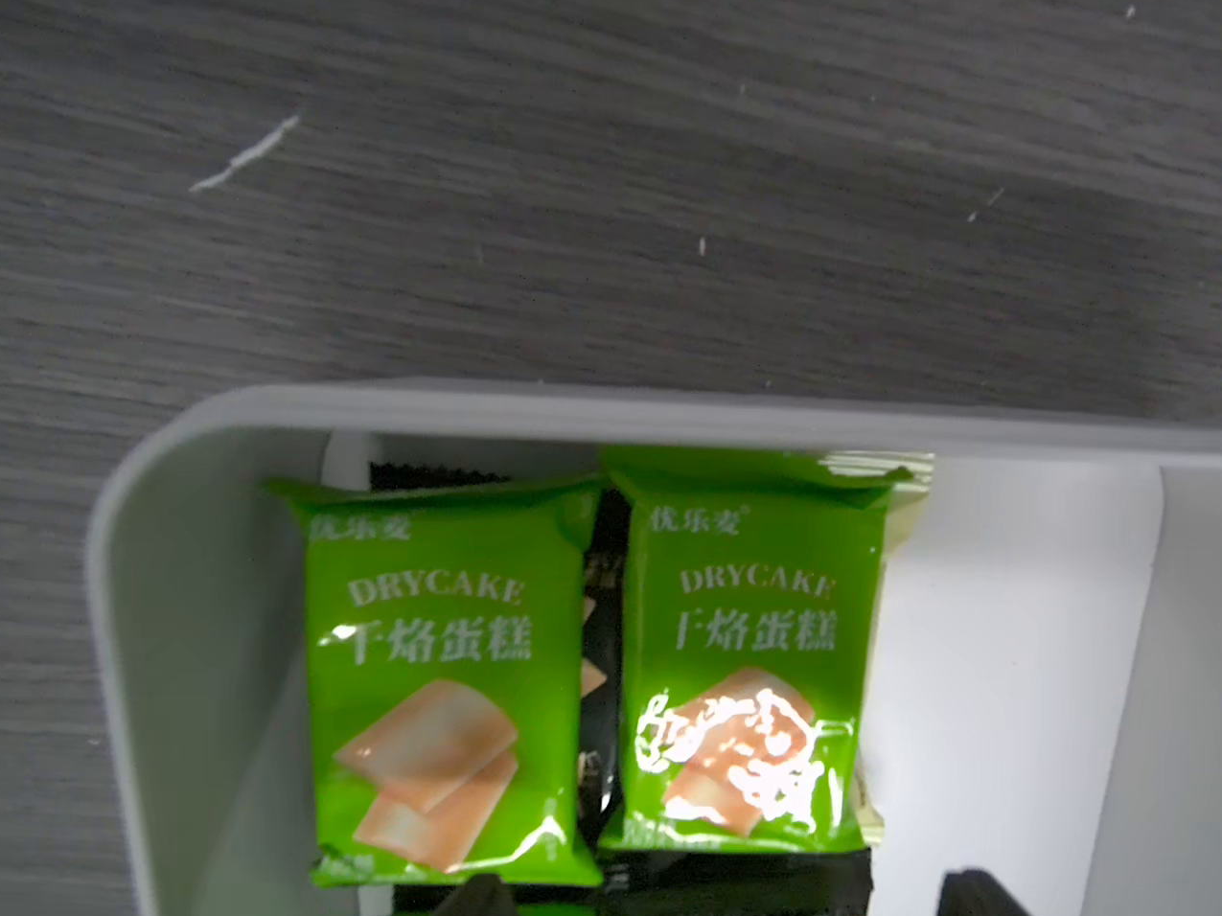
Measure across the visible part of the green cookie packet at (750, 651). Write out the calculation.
True span ≈ 4.3 cm
Edge pixels: (624, 648), (868, 654)
Span in the image = √((868 − 624)² + (654 − 648)²) = 244 px
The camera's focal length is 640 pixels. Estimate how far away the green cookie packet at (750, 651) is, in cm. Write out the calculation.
Distance = focal length × true span ÷ span in the image = 640 × 4.3 ÷ 244 = 11.3 cm
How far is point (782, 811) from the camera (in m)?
0.120
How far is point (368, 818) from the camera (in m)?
0.108
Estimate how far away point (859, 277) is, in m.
0.130
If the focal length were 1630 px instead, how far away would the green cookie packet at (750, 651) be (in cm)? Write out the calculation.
Distance = focal length × true span ÷ span in the image = 1630 × 4.3 ÷ 244 = 28.7 cm
